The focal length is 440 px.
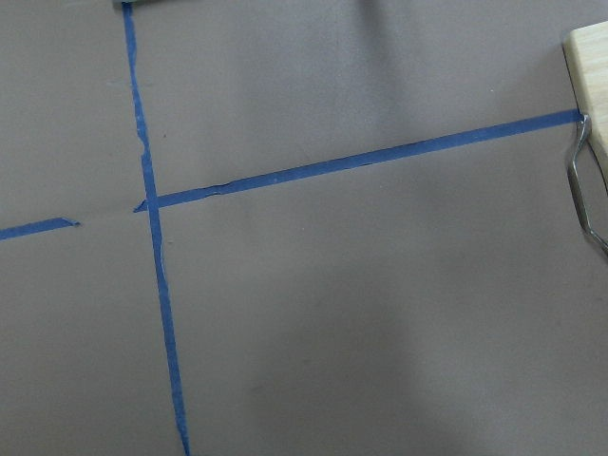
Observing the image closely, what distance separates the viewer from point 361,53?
1.206ft

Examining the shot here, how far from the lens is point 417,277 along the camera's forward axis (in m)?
0.35

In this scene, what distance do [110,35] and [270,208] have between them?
0.23 meters

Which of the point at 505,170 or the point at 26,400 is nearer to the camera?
the point at 505,170

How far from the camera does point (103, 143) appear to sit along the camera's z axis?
15.94 inches

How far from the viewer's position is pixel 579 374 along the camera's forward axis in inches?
12.79

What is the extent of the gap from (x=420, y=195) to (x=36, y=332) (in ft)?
1.20

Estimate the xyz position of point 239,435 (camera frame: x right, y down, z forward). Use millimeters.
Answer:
(-54, 174, 366)

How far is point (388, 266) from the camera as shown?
0.35 m

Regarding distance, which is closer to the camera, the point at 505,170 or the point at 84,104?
the point at 505,170

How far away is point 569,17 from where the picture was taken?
0.34 metres

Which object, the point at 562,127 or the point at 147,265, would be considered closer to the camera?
the point at 562,127

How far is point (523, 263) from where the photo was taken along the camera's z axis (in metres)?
0.34

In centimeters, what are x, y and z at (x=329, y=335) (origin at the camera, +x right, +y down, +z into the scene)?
(2.0, 8.9, 35.9)

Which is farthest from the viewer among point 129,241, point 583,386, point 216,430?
point 129,241

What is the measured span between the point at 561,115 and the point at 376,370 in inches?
9.67

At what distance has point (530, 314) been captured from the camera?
333 mm

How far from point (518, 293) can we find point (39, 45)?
0.49m

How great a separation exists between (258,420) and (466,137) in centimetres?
28.6

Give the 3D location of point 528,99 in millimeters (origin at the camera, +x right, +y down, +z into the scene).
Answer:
(175, -100, 343)

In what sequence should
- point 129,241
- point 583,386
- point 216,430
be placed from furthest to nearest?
point 129,241 → point 216,430 → point 583,386

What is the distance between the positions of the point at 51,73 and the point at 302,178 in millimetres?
267

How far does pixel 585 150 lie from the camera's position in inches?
13.07
